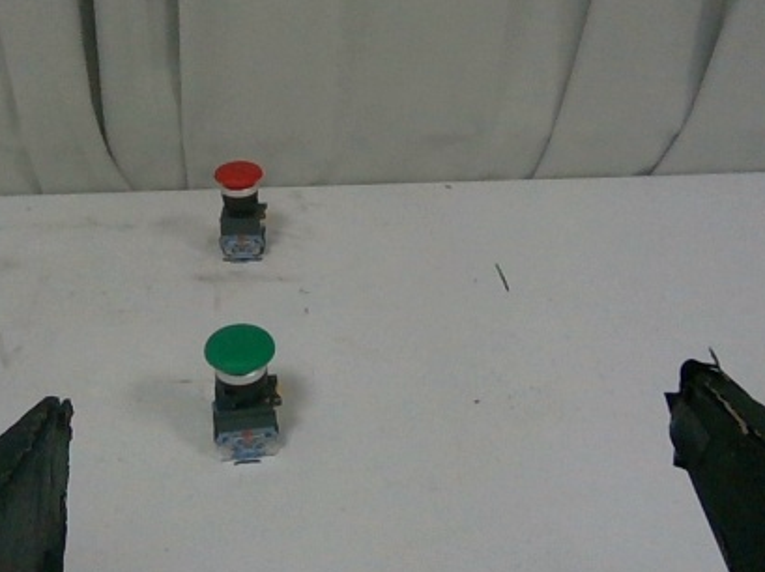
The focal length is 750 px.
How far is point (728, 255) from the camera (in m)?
0.59
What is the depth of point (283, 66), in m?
0.63
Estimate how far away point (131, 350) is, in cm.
51.4
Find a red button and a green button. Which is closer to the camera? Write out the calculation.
Red button: pixel (238, 176), depth ≈ 57.6 cm
Green button: pixel (238, 350), depth ≈ 39.3 cm
Depths: 39.3 < 57.6
Answer: green button
